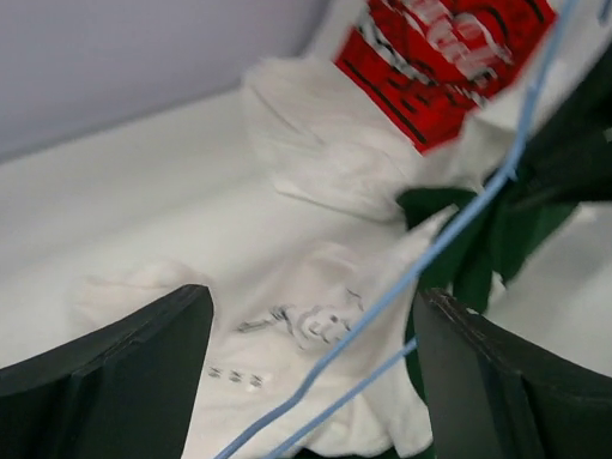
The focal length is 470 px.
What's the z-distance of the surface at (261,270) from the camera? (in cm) 52.6 centimeters.
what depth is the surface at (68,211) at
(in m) 0.545 meters.
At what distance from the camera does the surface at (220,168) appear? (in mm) 613 millimeters.
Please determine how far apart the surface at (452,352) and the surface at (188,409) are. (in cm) 7.4 centimeters.
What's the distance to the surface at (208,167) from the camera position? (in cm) 61.2 centimeters.
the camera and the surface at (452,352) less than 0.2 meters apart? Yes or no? Yes.
